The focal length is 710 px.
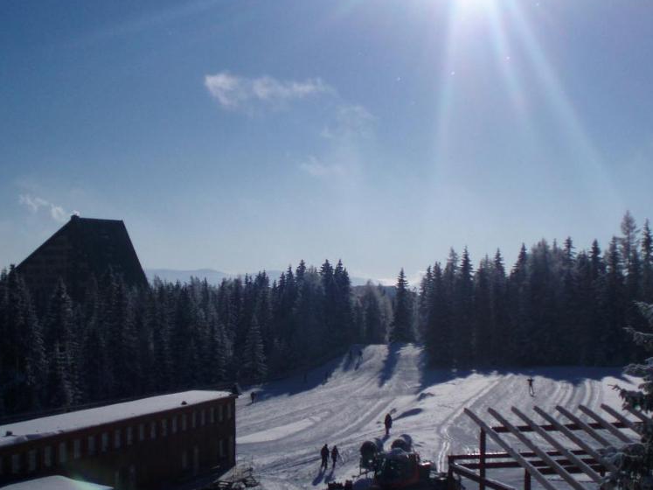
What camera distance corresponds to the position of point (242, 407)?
68207mm

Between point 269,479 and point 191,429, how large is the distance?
203 inches

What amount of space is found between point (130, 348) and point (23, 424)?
42.0 m

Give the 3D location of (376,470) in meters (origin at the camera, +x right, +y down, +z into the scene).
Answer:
(2.17, 9.92, 32.21)

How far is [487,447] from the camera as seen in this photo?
138ft

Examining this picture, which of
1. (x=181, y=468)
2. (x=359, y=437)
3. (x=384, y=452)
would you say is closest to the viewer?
(x=384, y=452)

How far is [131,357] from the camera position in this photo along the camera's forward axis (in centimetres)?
7178

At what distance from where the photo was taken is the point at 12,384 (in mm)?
56940

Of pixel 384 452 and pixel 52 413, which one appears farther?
pixel 52 413

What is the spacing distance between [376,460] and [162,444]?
11546mm

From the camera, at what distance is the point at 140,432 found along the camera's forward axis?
35180mm

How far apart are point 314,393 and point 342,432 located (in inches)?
846

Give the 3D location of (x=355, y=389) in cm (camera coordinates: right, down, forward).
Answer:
(289, 1482, 7443)

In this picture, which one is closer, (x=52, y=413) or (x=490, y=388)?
(x=52, y=413)

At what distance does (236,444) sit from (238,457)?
2370 mm

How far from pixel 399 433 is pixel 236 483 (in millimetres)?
14952

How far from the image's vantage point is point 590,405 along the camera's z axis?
192 feet

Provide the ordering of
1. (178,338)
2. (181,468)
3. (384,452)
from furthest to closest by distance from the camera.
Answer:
(178,338), (181,468), (384,452)

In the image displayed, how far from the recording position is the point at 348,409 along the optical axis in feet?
203

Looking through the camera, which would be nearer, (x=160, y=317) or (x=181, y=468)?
(x=181, y=468)

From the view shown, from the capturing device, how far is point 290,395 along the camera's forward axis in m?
74.0

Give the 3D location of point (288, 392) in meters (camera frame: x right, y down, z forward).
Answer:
(-4.04, 15.48, 76.16)

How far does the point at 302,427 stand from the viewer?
5482 cm
